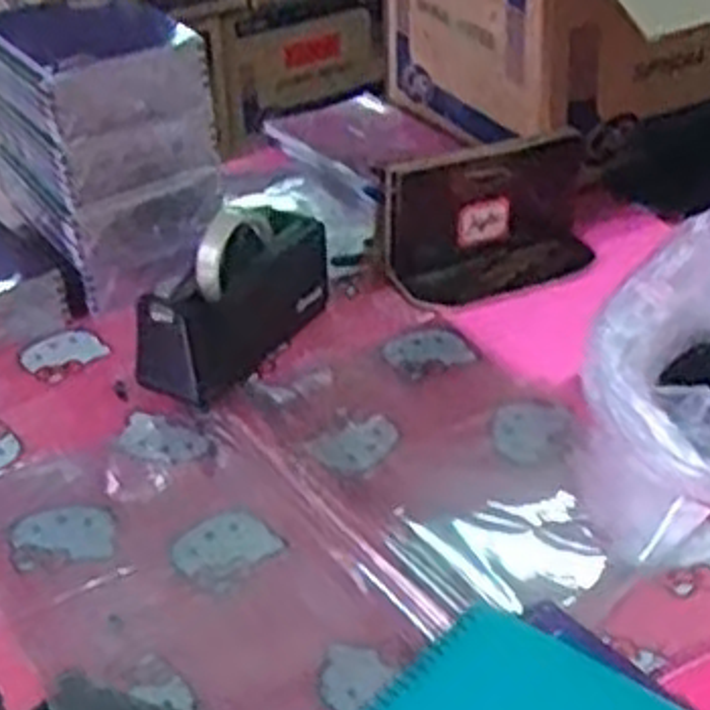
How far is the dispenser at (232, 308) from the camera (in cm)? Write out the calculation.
Opposite edges: (311, 215), (149, 390)
Real size ≈ 21.3 cm
Size in pixels = sqrt((311 - 149)^2 + (390 - 215)^2) = 238 px
Focal length ≈ 1180 px
Distance from the camera = focal length * real size / size in pixels = 1180 * 21.3 / 238 = 105.6 cm
